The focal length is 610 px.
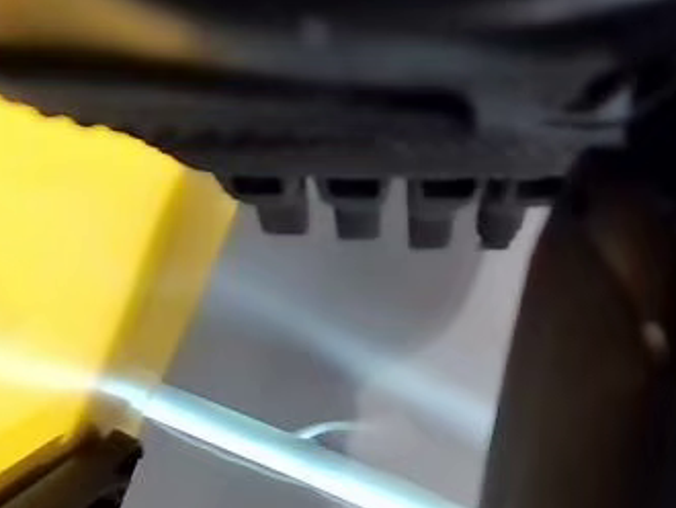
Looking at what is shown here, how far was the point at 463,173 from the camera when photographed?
8.3 centimetres

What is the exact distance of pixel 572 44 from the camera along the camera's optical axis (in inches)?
1.83

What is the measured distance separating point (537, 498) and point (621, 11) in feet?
0.145

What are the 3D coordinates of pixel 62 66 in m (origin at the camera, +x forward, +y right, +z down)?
(0.057, -0.023, -0.016)

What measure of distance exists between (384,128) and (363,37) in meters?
0.016

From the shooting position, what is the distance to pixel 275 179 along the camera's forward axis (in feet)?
0.319

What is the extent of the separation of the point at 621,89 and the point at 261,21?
30 millimetres

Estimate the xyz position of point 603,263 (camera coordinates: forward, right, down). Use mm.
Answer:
(51, 23, 1)

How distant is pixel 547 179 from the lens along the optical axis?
3.40 inches

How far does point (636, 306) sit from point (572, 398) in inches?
0.45

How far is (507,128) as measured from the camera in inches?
2.43

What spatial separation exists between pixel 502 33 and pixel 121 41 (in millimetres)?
31

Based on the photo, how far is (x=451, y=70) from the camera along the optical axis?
2.02 inches

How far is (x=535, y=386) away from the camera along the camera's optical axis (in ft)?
0.197

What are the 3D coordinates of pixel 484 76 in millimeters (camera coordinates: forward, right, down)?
(51, 12, -15)

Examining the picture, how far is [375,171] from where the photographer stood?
0.275ft

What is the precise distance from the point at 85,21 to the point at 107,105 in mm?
12

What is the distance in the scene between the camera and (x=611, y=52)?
0.047 m
